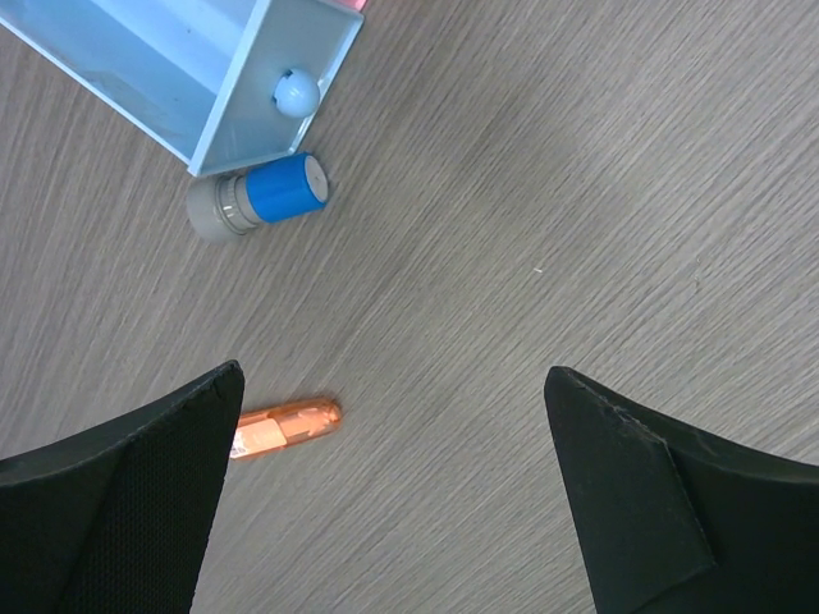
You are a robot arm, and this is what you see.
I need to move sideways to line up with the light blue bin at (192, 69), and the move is 10.3 cm to the left.
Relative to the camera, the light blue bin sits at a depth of 24.7 cm.
